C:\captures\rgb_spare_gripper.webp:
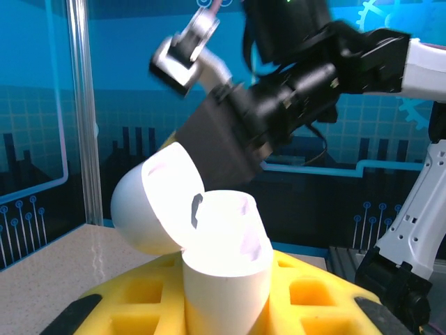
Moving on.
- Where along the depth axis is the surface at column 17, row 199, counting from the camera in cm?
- 64.5 cm
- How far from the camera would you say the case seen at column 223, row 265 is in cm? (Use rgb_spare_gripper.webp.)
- 5.6 cm
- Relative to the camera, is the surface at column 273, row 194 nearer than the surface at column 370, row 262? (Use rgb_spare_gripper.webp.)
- No
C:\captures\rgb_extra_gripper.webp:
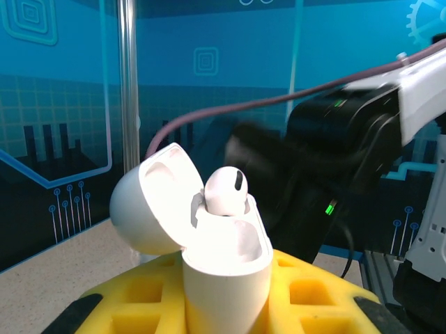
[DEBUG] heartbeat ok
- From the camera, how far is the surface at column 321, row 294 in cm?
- 6.6 cm
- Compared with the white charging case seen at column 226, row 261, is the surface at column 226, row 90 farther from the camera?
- Yes
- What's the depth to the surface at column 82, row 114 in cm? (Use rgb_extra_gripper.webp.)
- 73.0 cm
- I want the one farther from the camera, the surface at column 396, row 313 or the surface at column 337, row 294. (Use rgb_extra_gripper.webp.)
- The surface at column 396, row 313
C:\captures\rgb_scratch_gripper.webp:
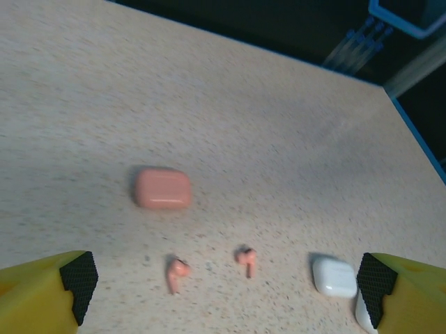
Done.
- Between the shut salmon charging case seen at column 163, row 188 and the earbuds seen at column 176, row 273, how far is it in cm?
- 8.5 cm
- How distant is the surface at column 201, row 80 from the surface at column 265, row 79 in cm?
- 14.9 cm
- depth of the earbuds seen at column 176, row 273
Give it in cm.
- 25.5 cm
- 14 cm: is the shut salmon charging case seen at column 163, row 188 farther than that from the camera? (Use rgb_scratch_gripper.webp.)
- Yes
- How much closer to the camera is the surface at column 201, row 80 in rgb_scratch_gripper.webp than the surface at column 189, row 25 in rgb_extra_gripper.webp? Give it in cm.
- 32.9 cm
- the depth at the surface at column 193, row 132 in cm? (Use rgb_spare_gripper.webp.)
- 16.4 cm
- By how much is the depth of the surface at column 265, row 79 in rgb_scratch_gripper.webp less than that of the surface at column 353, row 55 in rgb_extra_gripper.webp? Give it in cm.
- 11.3 cm
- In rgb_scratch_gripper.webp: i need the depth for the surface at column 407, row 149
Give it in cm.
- 64.3 cm
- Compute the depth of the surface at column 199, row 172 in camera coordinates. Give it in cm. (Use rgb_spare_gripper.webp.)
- 16.5 cm
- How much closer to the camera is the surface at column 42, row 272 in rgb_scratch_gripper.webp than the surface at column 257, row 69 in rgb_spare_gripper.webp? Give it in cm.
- 60.7 cm
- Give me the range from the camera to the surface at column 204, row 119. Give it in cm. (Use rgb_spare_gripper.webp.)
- 16.6 cm
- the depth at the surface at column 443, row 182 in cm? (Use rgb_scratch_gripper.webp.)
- 64.0 cm
